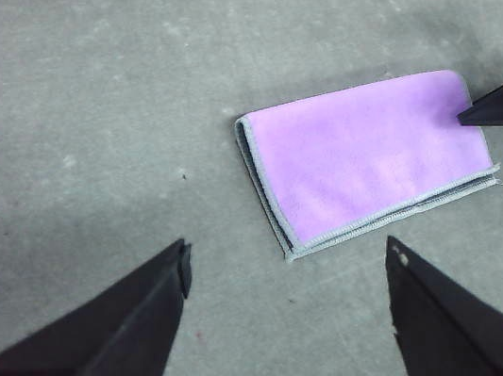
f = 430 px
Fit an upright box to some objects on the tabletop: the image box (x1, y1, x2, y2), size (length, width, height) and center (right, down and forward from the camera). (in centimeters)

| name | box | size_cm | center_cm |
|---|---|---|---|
| purple cloth | [238, 71, 495, 247] | [24.6, 11.3, 2.0] | [11.7, -3.9, 37.5] |

